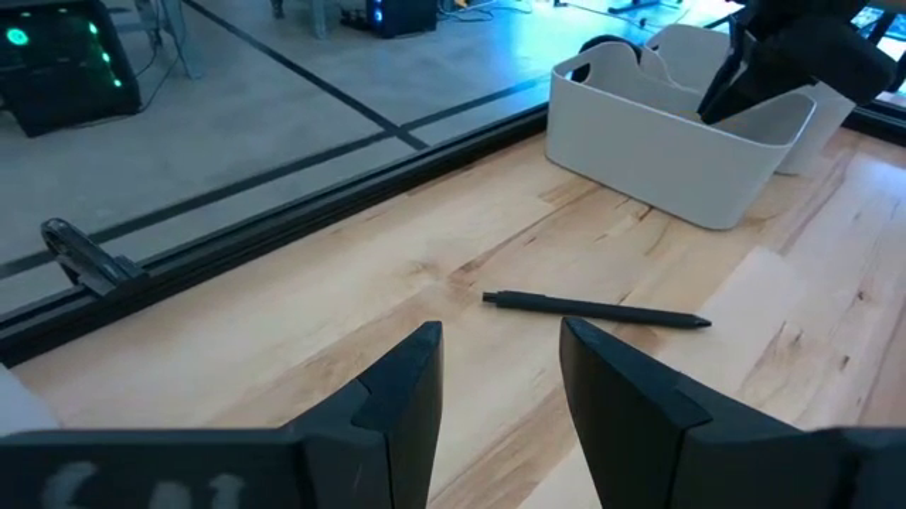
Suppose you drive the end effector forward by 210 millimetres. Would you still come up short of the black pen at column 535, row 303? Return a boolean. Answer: false
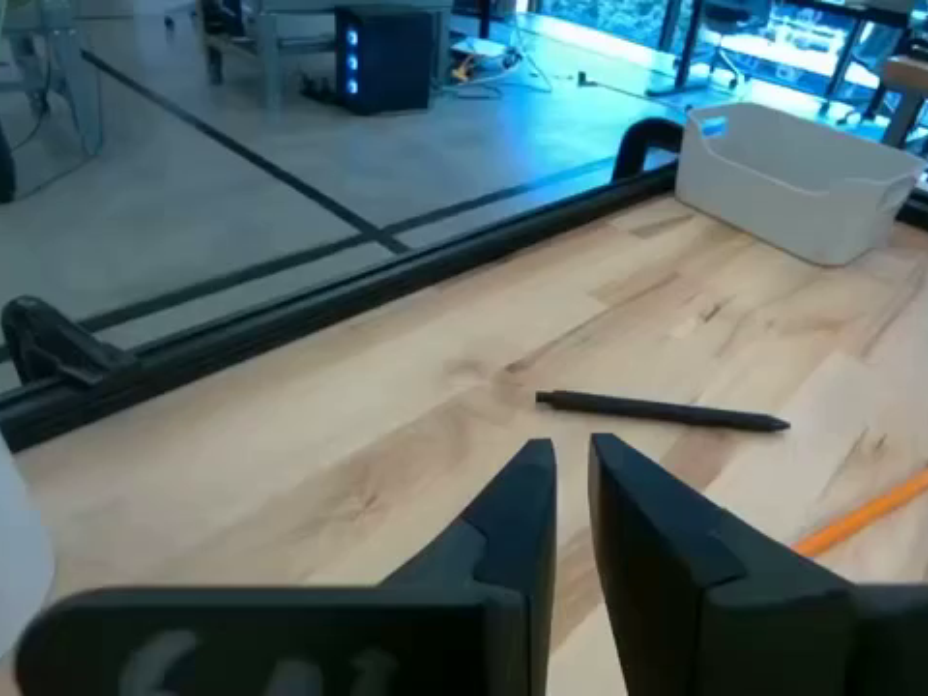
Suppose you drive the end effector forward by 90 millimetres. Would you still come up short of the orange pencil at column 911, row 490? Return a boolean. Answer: true
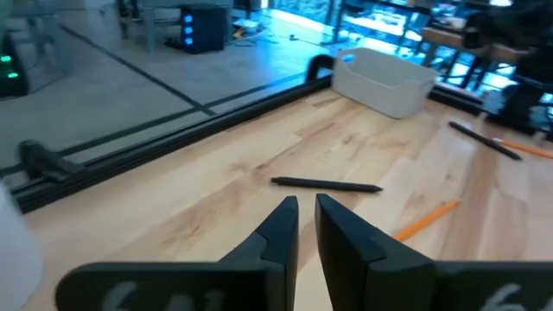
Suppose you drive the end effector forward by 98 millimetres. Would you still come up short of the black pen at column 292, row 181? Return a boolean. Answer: true
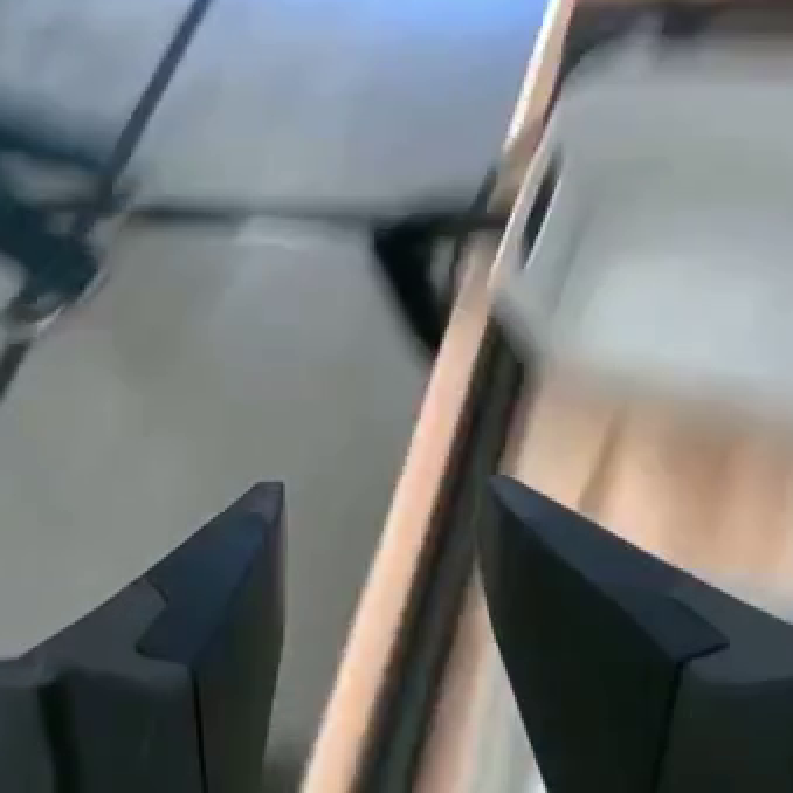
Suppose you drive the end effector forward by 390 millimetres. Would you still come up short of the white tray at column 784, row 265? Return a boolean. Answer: false
